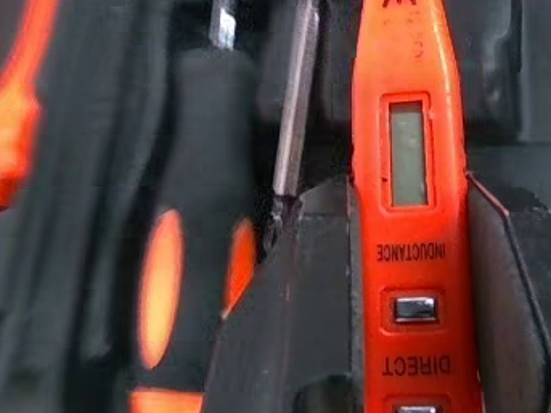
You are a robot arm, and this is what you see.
### Which is further off, the small all-orange screwdriver at (408, 177) or the spot at pixel (550, 77)? Tell me briefly.
I'd go with the spot at pixel (550, 77).

### Measure how far the spot at pixel (481, 338) and the small all-orange screwdriver at (408, 177) are from each other. Tell me briefly.
They're about 23 millimeters apart.

### If you measured straight from the spot at pixel (424, 150) to the spot at pixel (331, 217) with a ruler, what would you get? Tell me briefly.
Best guess: 18 millimeters.

### Tell me the distance between the camera and the spot at pixel (424, 150). Tell me briefly.
It's about 87 millimeters away.

### Depth of the spot at pixel (331, 217) from the viewer? Tell me briefly.
81 millimeters.

